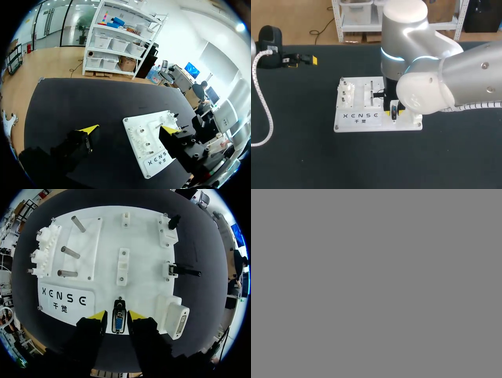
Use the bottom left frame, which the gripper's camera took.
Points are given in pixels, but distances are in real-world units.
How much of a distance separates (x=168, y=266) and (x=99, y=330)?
0.404 ft

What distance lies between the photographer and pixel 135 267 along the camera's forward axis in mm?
130

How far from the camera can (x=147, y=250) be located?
0.425 ft

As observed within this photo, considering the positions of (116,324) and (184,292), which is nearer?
(116,324)

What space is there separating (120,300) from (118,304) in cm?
1.2

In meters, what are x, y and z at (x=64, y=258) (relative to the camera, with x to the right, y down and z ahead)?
(-0.108, -0.045, 0.118)

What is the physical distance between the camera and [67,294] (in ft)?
0.404

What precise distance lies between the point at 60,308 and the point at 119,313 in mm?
126

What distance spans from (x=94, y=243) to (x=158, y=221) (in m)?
0.128

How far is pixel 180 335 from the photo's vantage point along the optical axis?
7.9 cm

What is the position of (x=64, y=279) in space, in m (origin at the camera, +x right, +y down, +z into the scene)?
(-0.110, -0.006, 0.122)

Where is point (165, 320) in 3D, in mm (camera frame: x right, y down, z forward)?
(60, 54, 106)

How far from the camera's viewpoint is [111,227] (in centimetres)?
12.4

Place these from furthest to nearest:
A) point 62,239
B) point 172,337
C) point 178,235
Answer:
point 178,235 → point 62,239 → point 172,337

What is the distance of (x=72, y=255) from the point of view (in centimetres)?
9.9

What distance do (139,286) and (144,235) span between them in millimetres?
88

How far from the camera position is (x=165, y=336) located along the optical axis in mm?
151

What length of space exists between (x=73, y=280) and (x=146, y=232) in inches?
6.01

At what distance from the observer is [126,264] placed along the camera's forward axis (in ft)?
0.408

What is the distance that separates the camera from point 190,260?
14.5cm

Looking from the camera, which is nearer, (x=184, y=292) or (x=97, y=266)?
(x=97, y=266)

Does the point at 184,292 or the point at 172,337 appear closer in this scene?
the point at 172,337

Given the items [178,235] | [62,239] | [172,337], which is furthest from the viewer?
[178,235]
